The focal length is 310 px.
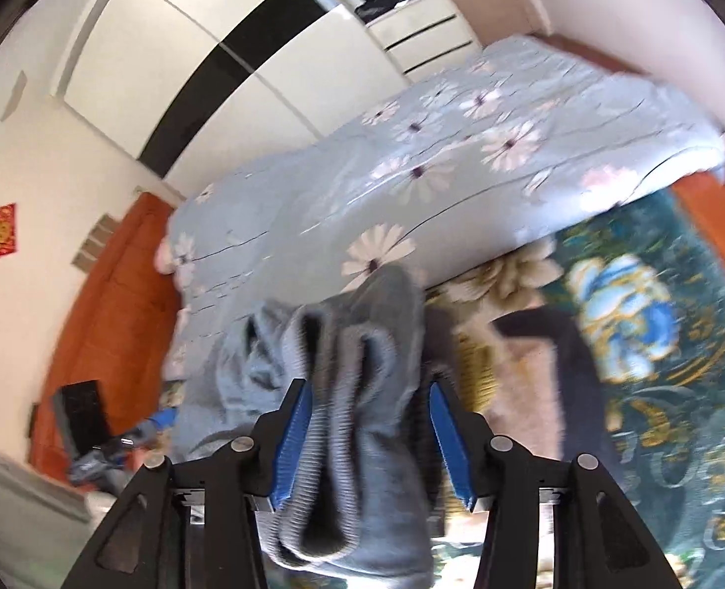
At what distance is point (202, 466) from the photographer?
0.07m

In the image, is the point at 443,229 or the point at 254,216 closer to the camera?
the point at 443,229

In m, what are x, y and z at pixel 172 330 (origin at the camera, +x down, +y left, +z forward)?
(0.178, 1.014, 1.385)

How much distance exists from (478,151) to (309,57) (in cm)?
109.3

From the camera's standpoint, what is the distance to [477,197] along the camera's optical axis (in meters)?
0.48

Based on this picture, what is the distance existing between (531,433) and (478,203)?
0.38 m

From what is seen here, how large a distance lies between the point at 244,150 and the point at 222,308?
1022 mm

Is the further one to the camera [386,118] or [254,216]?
[254,216]

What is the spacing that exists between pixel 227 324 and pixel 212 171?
1215mm

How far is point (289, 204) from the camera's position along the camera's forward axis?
3.644ft

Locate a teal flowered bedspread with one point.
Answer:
(668, 364)

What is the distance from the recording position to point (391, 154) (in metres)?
0.78

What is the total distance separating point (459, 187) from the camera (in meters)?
0.53

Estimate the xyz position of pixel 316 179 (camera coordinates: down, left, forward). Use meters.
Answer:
(-0.432, 0.173, 1.074)

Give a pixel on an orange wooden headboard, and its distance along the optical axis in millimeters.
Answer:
(113, 285), 1182 millimeters

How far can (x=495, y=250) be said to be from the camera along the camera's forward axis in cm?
43.9

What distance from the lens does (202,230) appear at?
1.19 meters

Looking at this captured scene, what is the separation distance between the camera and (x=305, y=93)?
124.5 centimetres

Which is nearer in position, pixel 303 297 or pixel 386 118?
pixel 303 297
